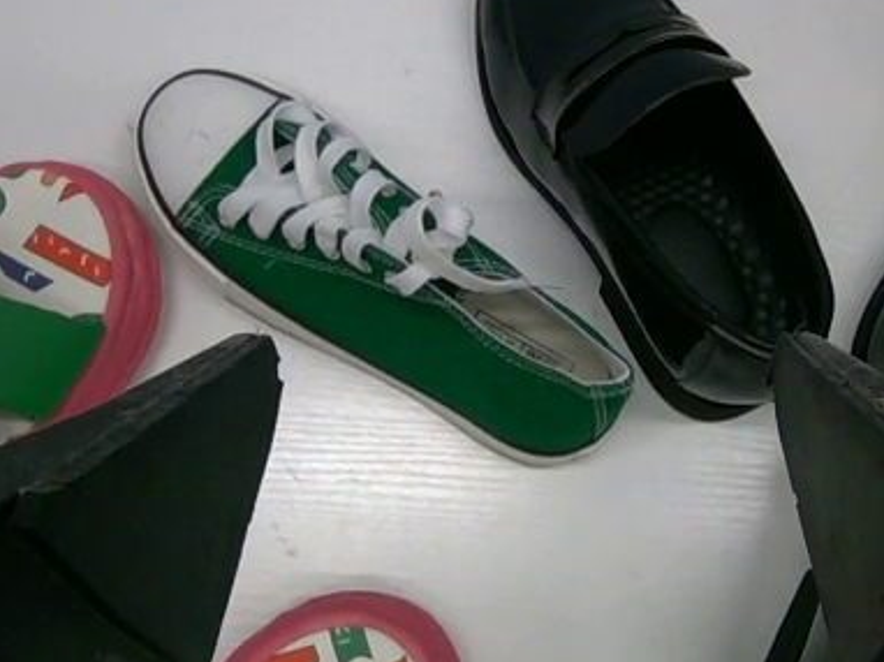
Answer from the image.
Prompt: If fog creeps into the image from the top edge, which of the green sneaker near (364, 267) or the black loafer near (616, 109) is swallowed first?
Response: the black loafer

Prompt: After rotating the picture a whole turn, is the green sneaker near (364, 267) on the right or left of the black loafer near (616, 109)?
Response: left

Prompt: From the viewpoint of someone looking back toward the camera, is the green sneaker near (364, 267) right of the black loafer near (616, 109)?
Response: yes

